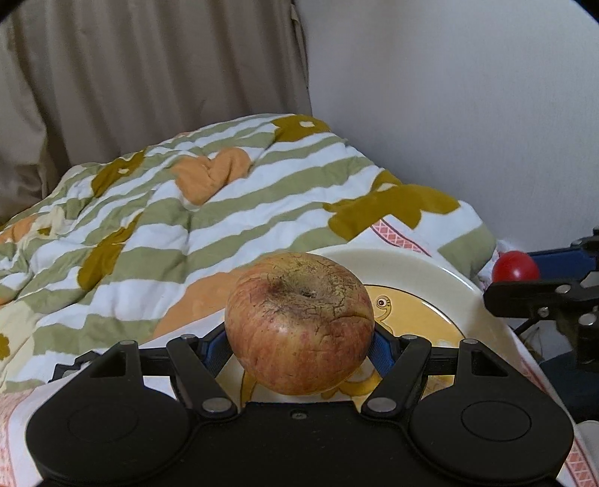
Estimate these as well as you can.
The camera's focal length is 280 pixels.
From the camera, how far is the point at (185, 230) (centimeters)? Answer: roughly 56 cm
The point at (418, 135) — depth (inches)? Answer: roughly 26 in
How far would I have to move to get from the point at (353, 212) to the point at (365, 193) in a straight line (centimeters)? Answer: roughly 15 cm
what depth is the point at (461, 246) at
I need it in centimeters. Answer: roughly 37 cm
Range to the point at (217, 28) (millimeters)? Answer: roughly 796 mm
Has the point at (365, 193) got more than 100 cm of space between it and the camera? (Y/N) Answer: N
